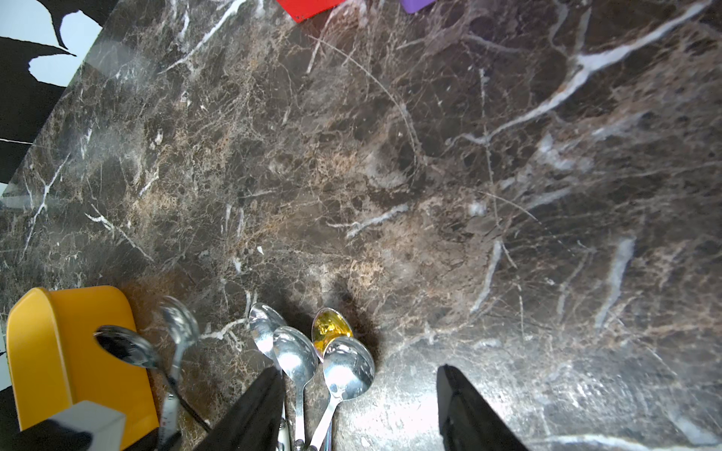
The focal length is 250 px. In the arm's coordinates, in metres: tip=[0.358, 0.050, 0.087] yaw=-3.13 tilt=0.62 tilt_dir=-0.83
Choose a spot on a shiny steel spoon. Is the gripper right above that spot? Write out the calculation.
Shiny steel spoon: pixel (349, 368)
Spot straight below the gripper: (410, 314)
Error right in the image ≈ -0.031 m
Error up in the image ≈ -0.031 m
Image right, in the arm's axes = (cos(yaw), sin(yaw)) = (cos(-3.13), sin(-3.13)) = (-1.000, -0.012)
Image up, in the arm's axes = (-sin(yaw), cos(yaw)) = (0.012, -1.000)
Move = error right · image right + error up · image up = -0.031 · (-1.000, -0.012) + (-0.031) · (0.012, -1.000) = (0.031, 0.031) m
Goal = tip + move = (0.358, 0.050) + (0.031, 0.031) = (0.389, 0.081) m
Distance to move = √(0.031² + 0.031²) = 0.044 m
Lined up (within 0.02 m)? 0.044 ≥ 0.02, so no
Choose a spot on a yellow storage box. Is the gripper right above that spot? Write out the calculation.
Yellow storage box: pixel (64, 371)
Spot straight below the gripper: (410, 314)
Error right in the image ≈ -0.304 m
Error up in the image ≈ -0.075 m
Image right, in the arm's axes = (cos(yaw), sin(yaw)) = (cos(-3.13), sin(-3.13)) = (-1.000, -0.012)
Image up, in the arm's axes = (-sin(yaw), cos(yaw)) = (0.012, -1.000)
Move = error right · image right + error up · image up = -0.304 · (-1.000, -0.012) + (-0.075) · (0.012, -1.000) = (0.303, 0.079) m
Goal = tip + move = (0.358, 0.050) + (0.303, 0.079) = (0.661, 0.129) m
Distance to move = √(0.303² + 0.079²) = 0.313 m
Lined up (within 0.02 m)? 0.313 ≥ 0.02, so no
